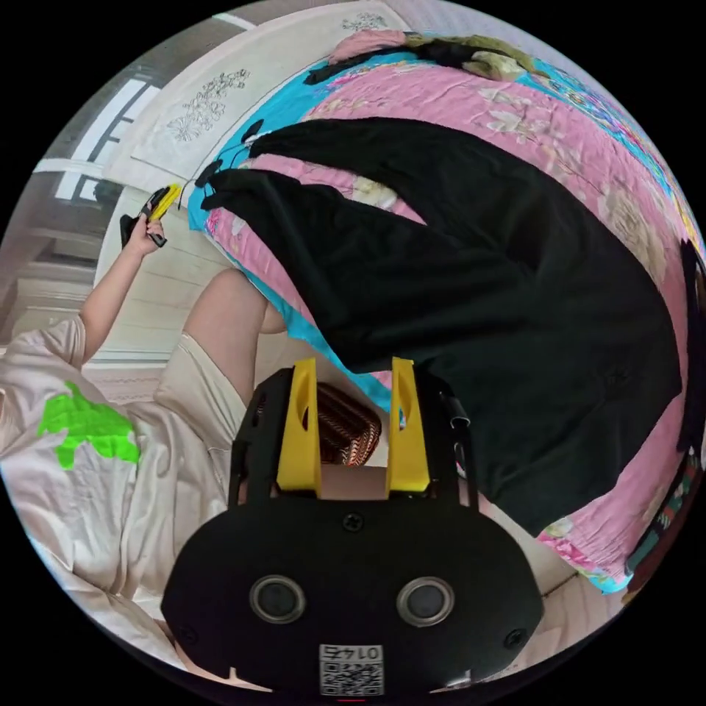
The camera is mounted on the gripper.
The depth of point (431, 320) is eighteen centimetres.
Going straight from point (348, 309) to point (496, 240) covers eighteen centimetres.
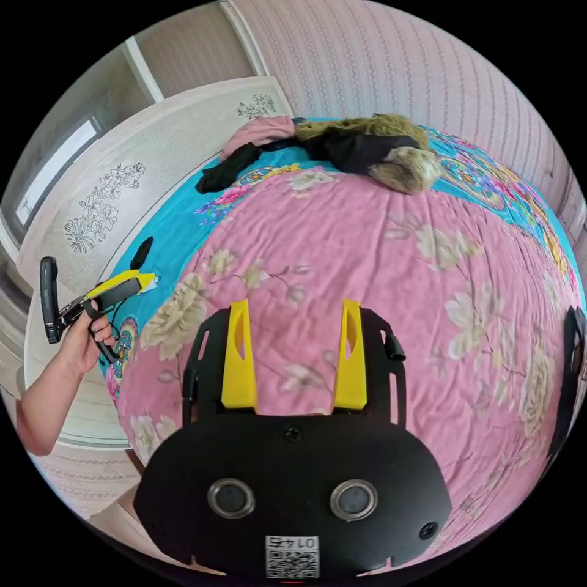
The depth of point (320, 375) is seventeen centimetres.
Going straight from point (369, 246) to point (336, 299) covers ten centimetres.
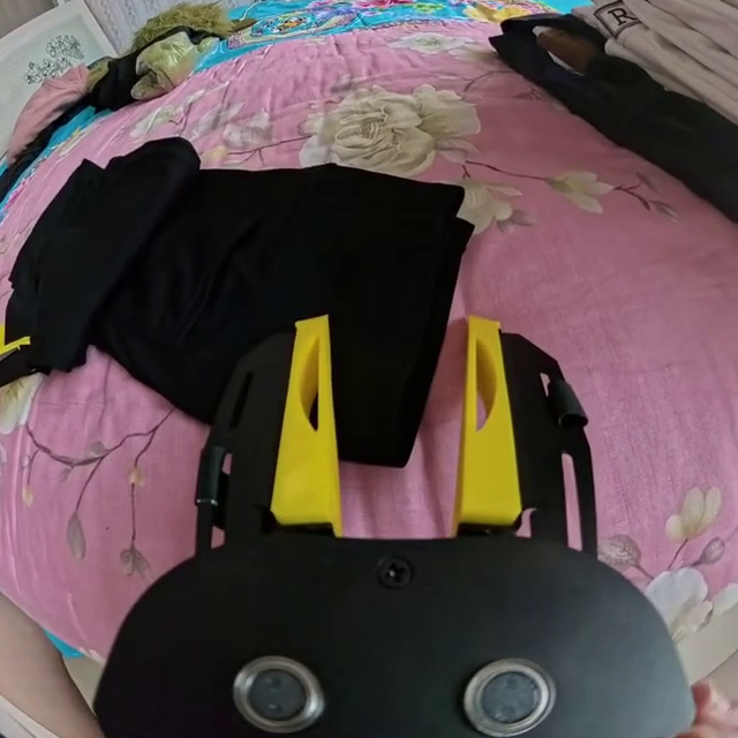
The depth of point (552, 261) is fifteen centimetres.
Going straight from point (311, 286) to point (413, 506) covers twelve centimetres.
